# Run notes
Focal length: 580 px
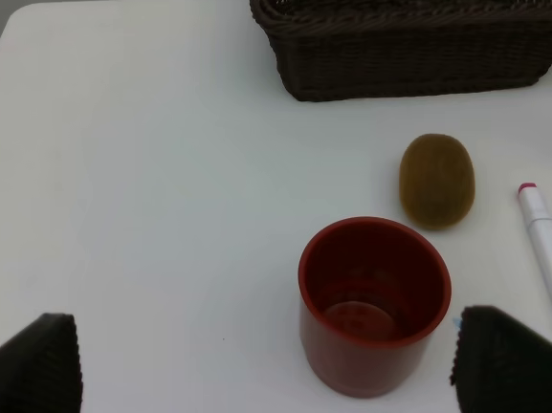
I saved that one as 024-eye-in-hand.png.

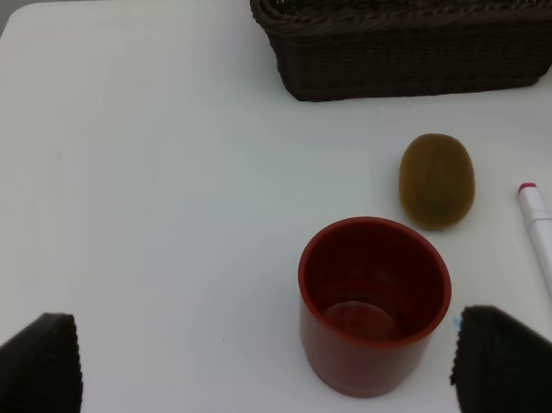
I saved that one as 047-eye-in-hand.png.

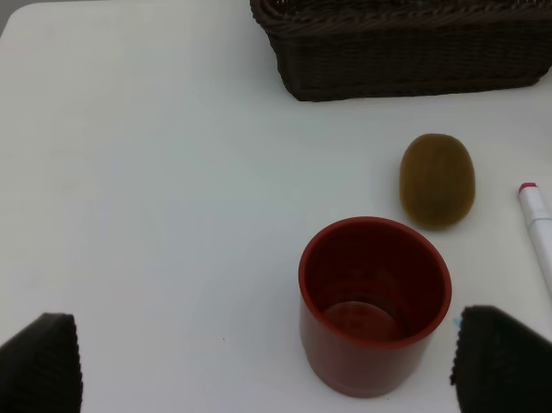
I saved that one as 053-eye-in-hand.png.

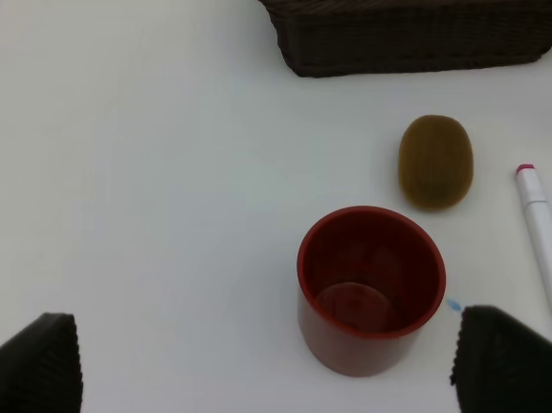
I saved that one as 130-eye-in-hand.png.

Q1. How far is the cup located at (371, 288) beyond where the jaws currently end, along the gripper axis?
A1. Roughly 9.7 inches.

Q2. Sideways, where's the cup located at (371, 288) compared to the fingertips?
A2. Right: 3.2 inches.

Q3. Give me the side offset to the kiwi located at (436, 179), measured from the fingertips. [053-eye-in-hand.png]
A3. Right: 5.4 inches.

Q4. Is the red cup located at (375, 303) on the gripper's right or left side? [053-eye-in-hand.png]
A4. Right.

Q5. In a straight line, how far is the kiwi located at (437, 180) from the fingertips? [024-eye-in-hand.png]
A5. Roughly 13.6 inches.

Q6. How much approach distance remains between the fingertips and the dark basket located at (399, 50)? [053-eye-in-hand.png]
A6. Roughly 15.4 inches.

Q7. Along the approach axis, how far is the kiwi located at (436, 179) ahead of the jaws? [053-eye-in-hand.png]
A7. Roughly 12.0 inches.

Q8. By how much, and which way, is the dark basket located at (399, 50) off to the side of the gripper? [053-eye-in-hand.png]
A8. Right: 4.8 inches.

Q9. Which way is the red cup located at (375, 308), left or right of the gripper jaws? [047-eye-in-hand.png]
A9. Right.

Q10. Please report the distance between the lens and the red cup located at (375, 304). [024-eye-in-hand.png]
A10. Roughly 15.7 inches.

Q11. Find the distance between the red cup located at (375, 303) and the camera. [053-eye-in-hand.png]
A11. Roughly 15.7 inches.

